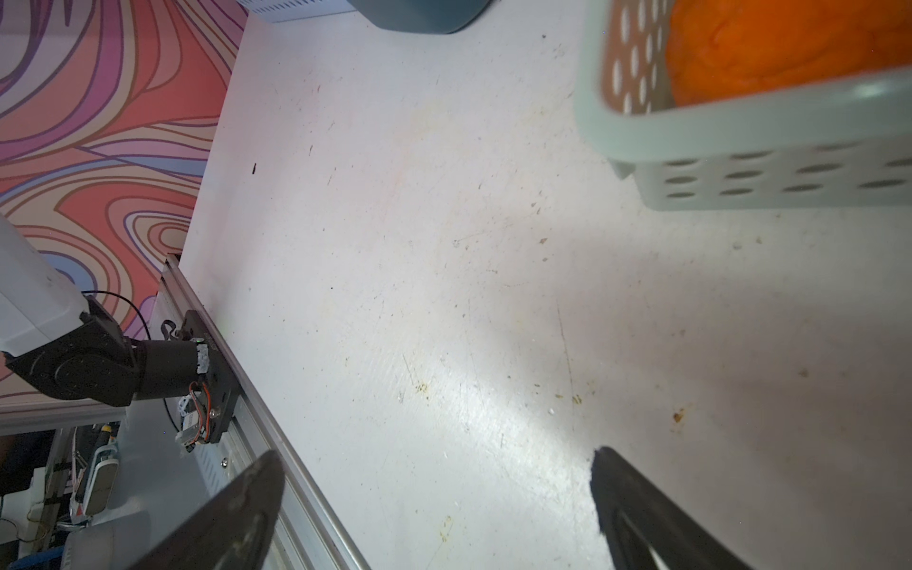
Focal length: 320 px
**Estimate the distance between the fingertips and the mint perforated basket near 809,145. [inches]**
4.2 inches

